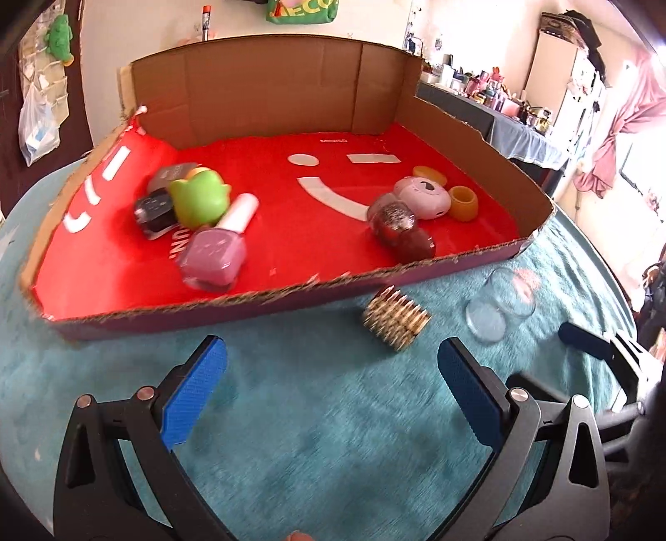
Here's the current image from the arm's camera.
whether the studded gold cylinder near (x=396, y=318) is farther from the viewer than the cardboard box near (x=267, y=92) no
whether the dark little case near (x=155, y=209) is farther from the viewer than the pale pink round case near (x=423, y=198) no
whether the round glitter bottle near (x=398, y=225) is farther from the viewer than the pink nail polish bottle near (x=214, y=254) yes
whether the spot at (x=471, y=179) is farther from the viewer than the green frog toy near (x=200, y=200) yes
